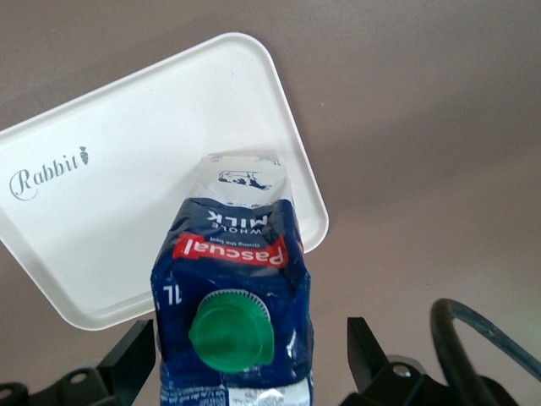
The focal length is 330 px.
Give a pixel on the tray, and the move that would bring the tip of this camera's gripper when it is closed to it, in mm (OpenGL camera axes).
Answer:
[128,212], offset (-132, 52, -157)

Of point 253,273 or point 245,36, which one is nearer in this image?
point 253,273

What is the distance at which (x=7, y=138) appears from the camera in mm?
291

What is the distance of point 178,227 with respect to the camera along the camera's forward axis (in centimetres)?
16.7

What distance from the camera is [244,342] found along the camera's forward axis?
0.126m

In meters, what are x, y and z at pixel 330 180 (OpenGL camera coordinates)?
(0.057, 0.024, -0.327)

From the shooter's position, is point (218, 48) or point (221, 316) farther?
point (218, 48)

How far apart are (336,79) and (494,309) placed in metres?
0.340

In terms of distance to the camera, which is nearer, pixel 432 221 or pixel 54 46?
pixel 54 46

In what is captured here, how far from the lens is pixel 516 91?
0.309 meters

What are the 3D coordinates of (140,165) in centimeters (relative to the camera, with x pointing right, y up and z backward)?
(-12.4, 3.7, -30.6)

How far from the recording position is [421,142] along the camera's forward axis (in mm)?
320

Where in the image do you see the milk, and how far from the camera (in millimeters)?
[229, 255], 153 millimeters

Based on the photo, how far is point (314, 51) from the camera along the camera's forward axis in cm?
28.6

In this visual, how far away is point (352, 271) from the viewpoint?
0.366 m

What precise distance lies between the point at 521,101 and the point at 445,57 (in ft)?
0.299

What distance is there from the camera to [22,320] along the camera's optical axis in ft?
1.176

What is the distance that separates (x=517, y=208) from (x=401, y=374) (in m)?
0.341
